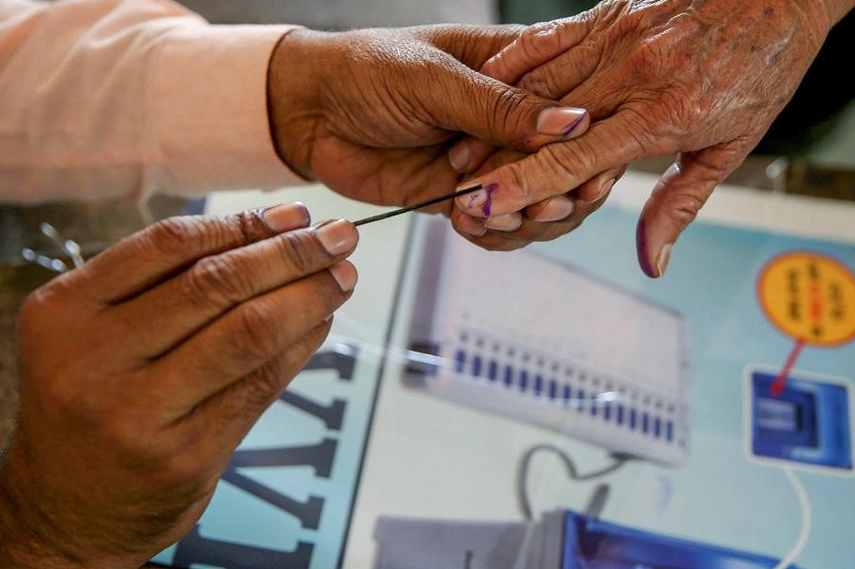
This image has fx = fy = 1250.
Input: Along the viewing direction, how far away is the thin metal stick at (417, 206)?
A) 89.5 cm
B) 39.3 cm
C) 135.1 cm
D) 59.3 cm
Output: D
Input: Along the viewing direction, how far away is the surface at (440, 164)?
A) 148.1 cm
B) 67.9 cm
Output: B
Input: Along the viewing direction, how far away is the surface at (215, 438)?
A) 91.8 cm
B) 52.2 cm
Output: B
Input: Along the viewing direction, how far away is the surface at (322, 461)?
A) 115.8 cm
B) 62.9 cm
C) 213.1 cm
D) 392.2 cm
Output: B
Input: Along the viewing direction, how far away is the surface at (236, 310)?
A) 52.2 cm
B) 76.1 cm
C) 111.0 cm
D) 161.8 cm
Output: A
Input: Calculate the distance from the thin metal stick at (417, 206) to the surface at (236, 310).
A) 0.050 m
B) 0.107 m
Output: B
